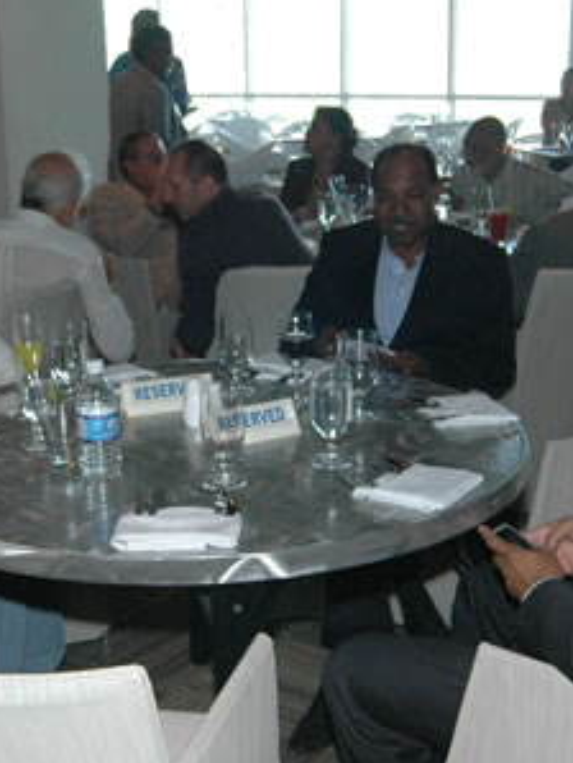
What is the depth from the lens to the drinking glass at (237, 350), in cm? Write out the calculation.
Opposite edges: (234, 322), (238, 390)
True span parallel to the image plane ≈ 17.5 cm
Span in pixels = √((238 - 234)² + (390 - 322)²) = 68 px
Focal length ≈ 1210 px
Distance from the camera = focal length · true span / span in pixels = 1210 · 17.5 / 68 = 311.4 cm
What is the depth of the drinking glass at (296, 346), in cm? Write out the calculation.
Opposite edges: (296, 308), (296, 385)
True span parallel to the image plane ≈ 21.9 cm
Span in pixels = 385 - 308 = 77 px
Distance from the camera = focal length · true span / span in pixels = 1210 · 21.9 / 77 = 344.1 cm
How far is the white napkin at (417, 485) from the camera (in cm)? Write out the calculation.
Opposite edges: (352, 495), (482, 475)
True span parallel to the image plane ≈ 24.6 cm
Span in pixels = √((482 - 352)² + (495 - 475)²) = 132 px
Distance from the camera = focal length · true span / span in pixels = 1210 · 24.6 / 132 = 225.5 cm
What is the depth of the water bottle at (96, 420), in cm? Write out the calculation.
Opposite edges: (97, 376), (102, 477)
True span parallel to the image plane ≈ 20.7 cm
Span in pixels = √((102 - 97)² + (477 - 376)²) = 101 px
Distance from the camera = focal length · true span / span in pixels = 1210 · 20.7 / 101 = 248.0 cm
